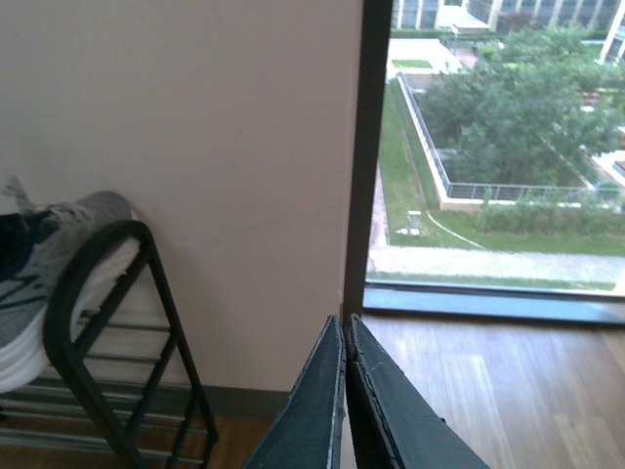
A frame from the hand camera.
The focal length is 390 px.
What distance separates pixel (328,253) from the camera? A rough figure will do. 56 cm or so.
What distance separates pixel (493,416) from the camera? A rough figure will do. 87 cm or so.
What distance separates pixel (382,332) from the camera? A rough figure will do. 108 cm or so.
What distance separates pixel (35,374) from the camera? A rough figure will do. 35 cm or so.
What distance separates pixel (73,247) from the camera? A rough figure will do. 39 cm or so.
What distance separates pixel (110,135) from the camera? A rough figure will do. 47 cm or so.
